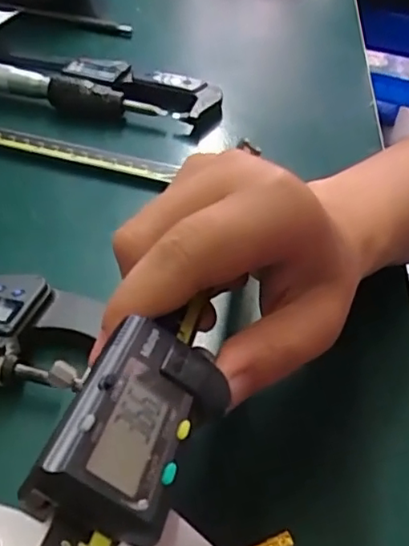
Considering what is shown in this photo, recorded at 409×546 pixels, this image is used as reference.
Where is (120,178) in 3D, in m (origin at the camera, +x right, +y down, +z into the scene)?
(-0.050, -0.057, 0.369)

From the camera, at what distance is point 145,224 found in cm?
18.8

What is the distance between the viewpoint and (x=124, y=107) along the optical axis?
409 mm

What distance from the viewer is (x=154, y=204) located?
0.625ft

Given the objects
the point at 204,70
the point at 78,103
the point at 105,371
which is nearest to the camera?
the point at 105,371

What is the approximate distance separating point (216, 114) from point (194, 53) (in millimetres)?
327

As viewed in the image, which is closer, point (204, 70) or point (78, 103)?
point (78, 103)

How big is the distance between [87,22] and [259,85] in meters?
0.372

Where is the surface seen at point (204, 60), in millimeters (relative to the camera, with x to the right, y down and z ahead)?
(1, -256, 731)

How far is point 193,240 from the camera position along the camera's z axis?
0.567 feet

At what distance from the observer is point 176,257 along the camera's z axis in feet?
0.565

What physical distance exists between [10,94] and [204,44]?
1.128ft

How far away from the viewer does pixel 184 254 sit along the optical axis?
17.2cm

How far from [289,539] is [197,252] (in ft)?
0.391

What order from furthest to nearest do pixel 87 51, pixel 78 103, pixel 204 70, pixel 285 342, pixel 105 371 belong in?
pixel 204 70, pixel 87 51, pixel 78 103, pixel 285 342, pixel 105 371

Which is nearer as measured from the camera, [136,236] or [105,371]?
[105,371]

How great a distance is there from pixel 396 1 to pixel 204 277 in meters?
1.109

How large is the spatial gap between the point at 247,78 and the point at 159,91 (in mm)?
415

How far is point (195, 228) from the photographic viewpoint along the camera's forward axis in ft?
0.573

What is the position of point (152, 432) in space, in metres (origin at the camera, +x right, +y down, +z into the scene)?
(-0.012, 0.037, 0.139)

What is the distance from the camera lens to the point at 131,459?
0.134 meters

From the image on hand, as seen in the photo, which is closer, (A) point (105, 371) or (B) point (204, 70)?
(A) point (105, 371)

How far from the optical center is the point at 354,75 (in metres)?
0.919
